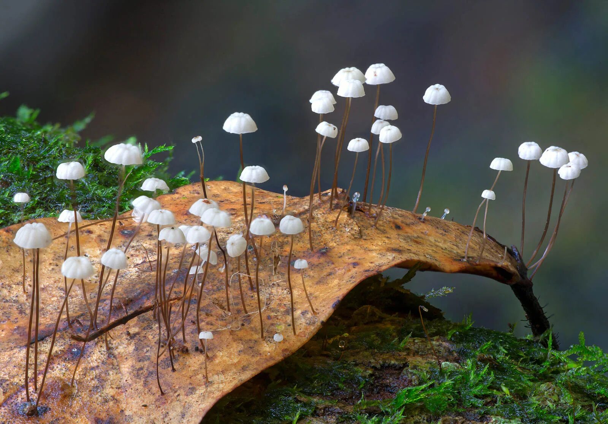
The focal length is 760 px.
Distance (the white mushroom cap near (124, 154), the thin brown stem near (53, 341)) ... 3.1 centimetres
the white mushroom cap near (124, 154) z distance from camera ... 12.2 centimetres
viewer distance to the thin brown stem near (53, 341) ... 11.5 centimetres
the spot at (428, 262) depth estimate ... 12.9 centimetres
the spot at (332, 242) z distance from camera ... 13.8 centimetres
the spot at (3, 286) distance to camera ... 13.1 centimetres
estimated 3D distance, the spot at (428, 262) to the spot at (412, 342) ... 1.4 centimetres
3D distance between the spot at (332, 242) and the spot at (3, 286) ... 5.8 centimetres
